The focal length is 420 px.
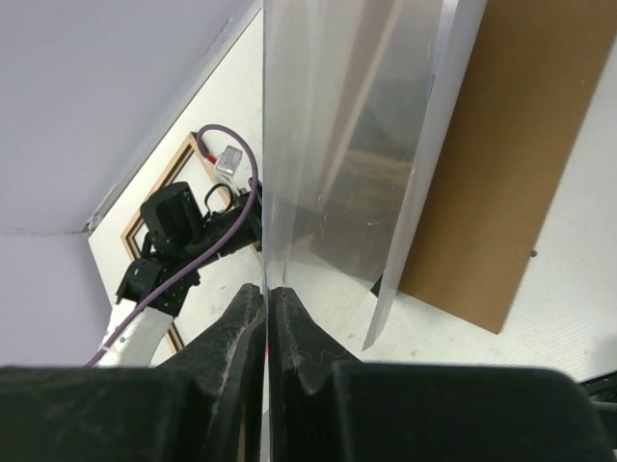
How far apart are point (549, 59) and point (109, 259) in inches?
38.77

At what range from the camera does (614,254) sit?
45.4 cm

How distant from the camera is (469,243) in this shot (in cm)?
53.4

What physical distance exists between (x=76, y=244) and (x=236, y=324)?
1179mm

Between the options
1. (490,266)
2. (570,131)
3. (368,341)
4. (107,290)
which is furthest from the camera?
(107,290)

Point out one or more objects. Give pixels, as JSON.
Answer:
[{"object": "sheet", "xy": [352, 144]}]

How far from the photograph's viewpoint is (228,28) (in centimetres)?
75.8

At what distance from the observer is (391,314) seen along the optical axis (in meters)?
0.595

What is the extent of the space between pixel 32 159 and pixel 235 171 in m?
0.492

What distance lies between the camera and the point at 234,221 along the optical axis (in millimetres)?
578

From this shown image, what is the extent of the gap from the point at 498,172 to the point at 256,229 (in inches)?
12.25

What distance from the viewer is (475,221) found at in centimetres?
52.9

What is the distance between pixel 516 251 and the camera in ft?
1.656

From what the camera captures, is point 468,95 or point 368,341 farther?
point 368,341

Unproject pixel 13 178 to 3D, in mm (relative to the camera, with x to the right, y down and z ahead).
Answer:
(-612, -110, 817)

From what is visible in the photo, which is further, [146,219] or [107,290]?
[107,290]

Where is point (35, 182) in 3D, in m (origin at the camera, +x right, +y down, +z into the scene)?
(-0.594, -0.106, 0.860)

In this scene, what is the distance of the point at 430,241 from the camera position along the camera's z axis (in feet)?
1.838
